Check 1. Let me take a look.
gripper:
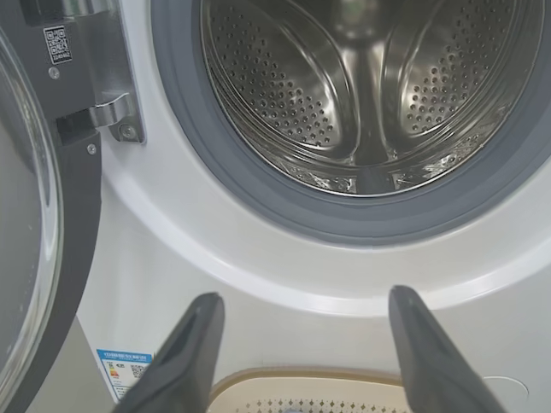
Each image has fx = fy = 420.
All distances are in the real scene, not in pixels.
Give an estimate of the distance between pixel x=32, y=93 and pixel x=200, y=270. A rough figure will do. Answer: 21cm
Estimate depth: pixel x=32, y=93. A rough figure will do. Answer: 25cm
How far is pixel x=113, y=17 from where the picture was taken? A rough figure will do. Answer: 30cm
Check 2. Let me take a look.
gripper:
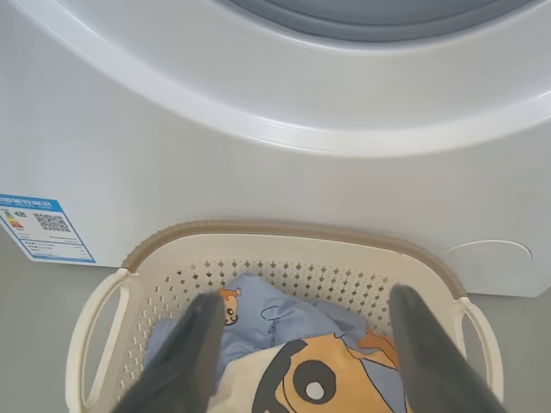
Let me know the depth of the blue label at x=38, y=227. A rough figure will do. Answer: 41cm
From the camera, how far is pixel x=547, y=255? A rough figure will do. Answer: 40cm
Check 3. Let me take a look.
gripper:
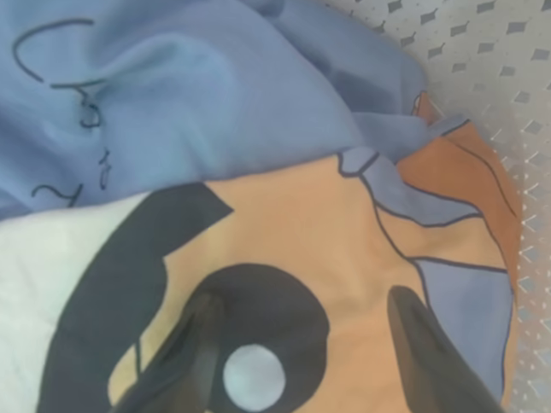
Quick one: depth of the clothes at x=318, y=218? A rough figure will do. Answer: 10cm
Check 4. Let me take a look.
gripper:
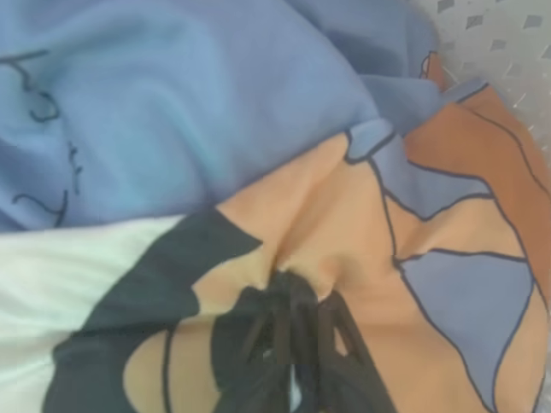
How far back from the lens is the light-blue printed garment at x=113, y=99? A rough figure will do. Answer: 8cm
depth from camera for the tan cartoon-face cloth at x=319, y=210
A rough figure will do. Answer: 8cm
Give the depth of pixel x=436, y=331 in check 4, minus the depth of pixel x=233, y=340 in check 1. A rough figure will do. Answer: -36cm
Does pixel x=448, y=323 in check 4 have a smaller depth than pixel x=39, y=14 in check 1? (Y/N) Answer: Y
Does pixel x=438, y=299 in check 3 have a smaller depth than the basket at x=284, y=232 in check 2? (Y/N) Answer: Y
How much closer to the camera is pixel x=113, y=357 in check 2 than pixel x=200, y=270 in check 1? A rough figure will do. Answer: 9cm
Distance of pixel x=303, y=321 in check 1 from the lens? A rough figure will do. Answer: 43cm
